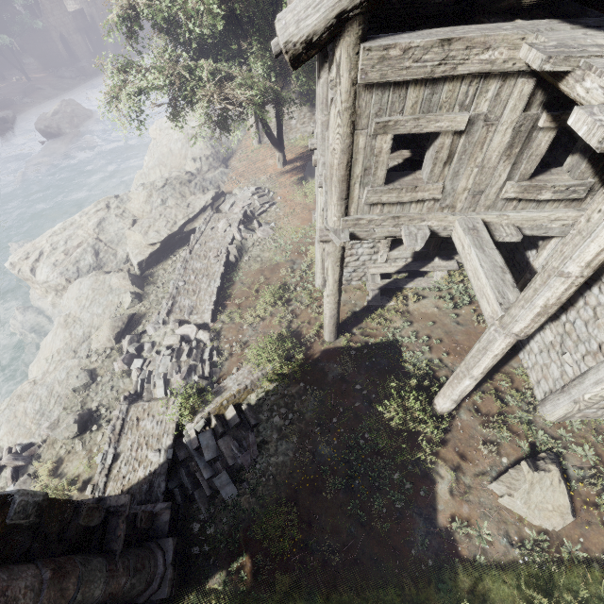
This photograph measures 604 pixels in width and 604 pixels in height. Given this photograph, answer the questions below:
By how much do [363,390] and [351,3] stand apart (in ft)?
24.1

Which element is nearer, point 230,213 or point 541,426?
point 541,426

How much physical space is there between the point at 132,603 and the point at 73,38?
239 ft

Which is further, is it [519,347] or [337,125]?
[519,347]

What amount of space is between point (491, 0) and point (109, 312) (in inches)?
576

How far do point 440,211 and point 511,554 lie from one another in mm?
6424

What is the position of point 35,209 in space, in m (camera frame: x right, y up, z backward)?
(-21.89, 7.56, -24.80)

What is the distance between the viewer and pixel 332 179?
17.5 ft

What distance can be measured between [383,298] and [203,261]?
25.6 ft

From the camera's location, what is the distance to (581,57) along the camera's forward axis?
2988 millimetres

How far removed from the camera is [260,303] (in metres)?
11.1

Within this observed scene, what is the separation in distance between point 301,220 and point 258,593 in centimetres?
1303

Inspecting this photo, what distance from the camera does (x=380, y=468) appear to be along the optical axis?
6809mm

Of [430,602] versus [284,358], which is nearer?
[430,602]

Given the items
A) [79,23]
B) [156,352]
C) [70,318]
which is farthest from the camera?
[79,23]

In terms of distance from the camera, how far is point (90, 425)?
9492mm

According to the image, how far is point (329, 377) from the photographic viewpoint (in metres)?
8.50

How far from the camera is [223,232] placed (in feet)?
46.7

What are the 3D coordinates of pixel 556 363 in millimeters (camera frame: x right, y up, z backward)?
(5372, -1306, -6379)

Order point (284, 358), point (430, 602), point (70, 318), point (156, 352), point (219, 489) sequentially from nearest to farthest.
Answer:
point (430, 602) < point (219, 489) < point (284, 358) < point (156, 352) < point (70, 318)

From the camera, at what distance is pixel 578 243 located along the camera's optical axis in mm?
3174

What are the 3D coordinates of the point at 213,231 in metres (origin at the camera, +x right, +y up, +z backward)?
(-4.25, 3.38, -14.53)

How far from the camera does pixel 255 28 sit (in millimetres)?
11594
